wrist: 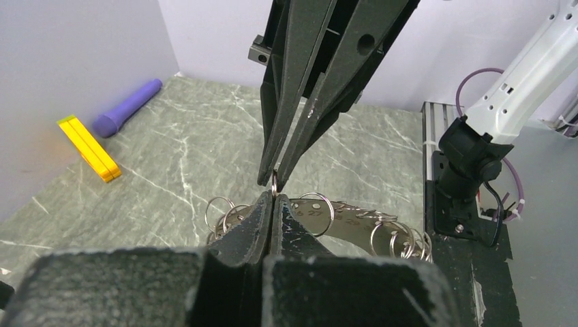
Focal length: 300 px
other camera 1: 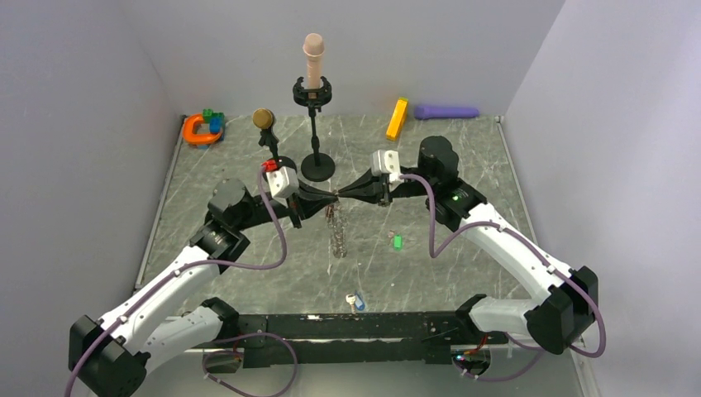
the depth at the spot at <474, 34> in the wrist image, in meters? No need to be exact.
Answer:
It's roughly 0.61 m from the lens.
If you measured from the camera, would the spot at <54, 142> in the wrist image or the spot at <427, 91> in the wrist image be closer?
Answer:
It's the spot at <54, 142> in the wrist image.
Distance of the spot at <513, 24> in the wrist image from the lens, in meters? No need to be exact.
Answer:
Around 0.57 m.
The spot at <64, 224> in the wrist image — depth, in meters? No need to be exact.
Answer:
Close to 0.51 m.
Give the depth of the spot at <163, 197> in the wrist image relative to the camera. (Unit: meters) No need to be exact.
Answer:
Approximately 0.55 m.
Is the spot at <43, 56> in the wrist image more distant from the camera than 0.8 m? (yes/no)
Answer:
no
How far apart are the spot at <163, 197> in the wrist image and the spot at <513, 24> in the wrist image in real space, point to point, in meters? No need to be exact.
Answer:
Looks like 0.76 m.
